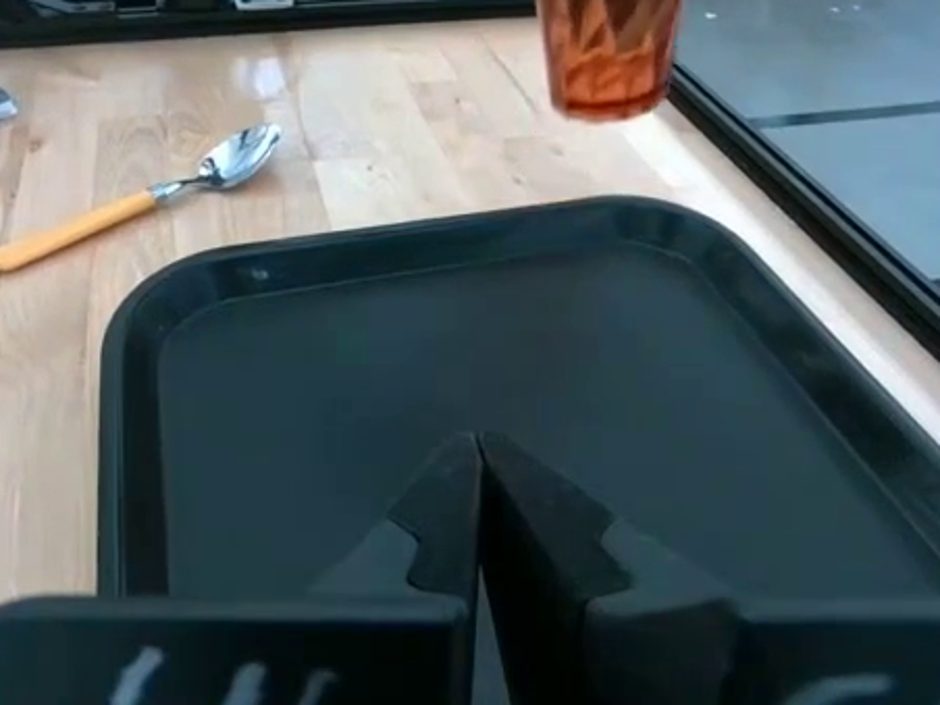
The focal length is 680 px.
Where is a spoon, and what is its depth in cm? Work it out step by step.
Location: (240, 154)
Edges: (2, 271), (280, 138)
Apparent size = sqrt((280 - 2)^2 + (271 - 138)^2) = 308 px
True size: about 18.6 cm
Depth = focal length * true size / apparent size = 680 * 18.6 / 308 = 41.1 cm
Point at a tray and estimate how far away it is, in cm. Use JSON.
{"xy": [581, 327], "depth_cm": 36.5}
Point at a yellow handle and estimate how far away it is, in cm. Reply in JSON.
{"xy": [17, 254], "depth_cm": 36.8}
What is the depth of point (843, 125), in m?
2.475
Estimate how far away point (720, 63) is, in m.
2.773
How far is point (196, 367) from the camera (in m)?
0.329
